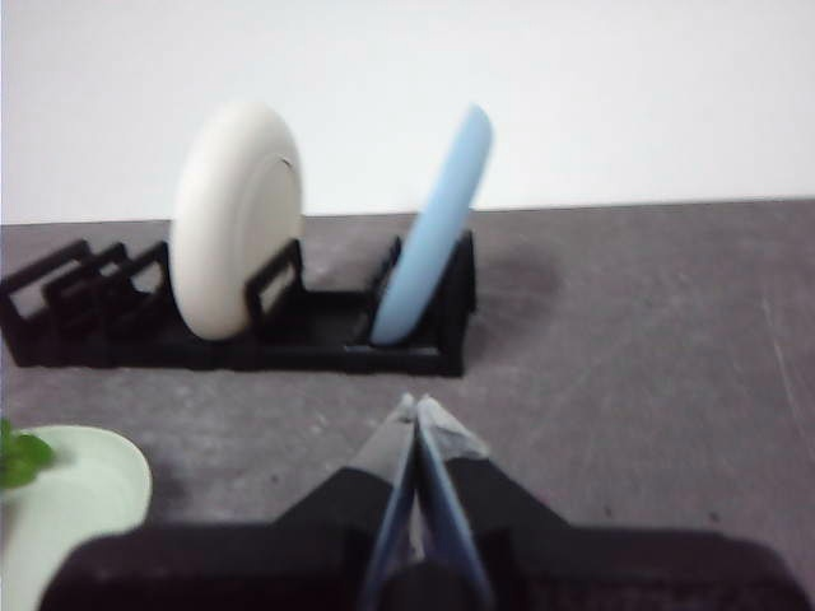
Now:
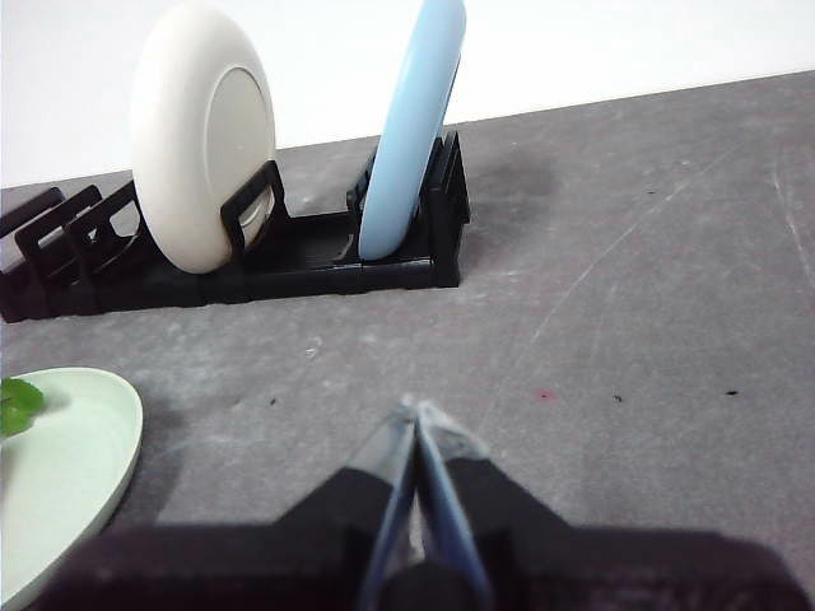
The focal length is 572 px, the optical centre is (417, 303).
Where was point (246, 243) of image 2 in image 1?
[263, 316]
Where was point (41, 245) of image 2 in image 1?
[63, 295]
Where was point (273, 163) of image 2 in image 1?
[296, 242]
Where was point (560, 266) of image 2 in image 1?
[559, 369]
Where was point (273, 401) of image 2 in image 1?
[274, 479]
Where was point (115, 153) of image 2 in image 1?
[139, 205]
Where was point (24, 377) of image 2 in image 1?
[36, 432]
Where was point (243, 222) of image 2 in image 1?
[262, 294]
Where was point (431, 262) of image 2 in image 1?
[437, 352]
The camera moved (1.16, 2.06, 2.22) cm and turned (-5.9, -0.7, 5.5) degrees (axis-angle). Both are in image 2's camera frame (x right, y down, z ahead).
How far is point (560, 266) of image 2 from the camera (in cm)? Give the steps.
In image 1: (559, 369)
Lens distortion: small
Corrected for the turn = (559, 369) rotated by (5.9, 0.7, -5.5) degrees = (569, 296)
Parallax in y = 296 - 266 = 30 px
Pixels from centre = 296 - 303 = -7 px
Depth = (focal length * move down - pixels from centre * move ahead) / parallax = (572 * 2.06 - (-7) * 2.22) / 30 = (1178.32 - (-15.54)) / 30 = 1193.86 / 30 = 39.8 cm
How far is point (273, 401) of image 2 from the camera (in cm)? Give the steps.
In image 1: (274, 479)
Lens distortion: small
Corrected for the turn = (274, 479) rotated by (5.9, 0.7, -5.5) degrees = (299, 428)
Parallax in y = 428 - 401 = 27 px
Pixels from centre = 428 - 303 = 125 px
Depth = (focal length * move down - pixels from centre * move ahead) / parallax = (572 * 2.06 - 125 * 2.22) / 27 = (1178.32 - 277.5) / 27 = 900.82 / 27 = 33.4 cm
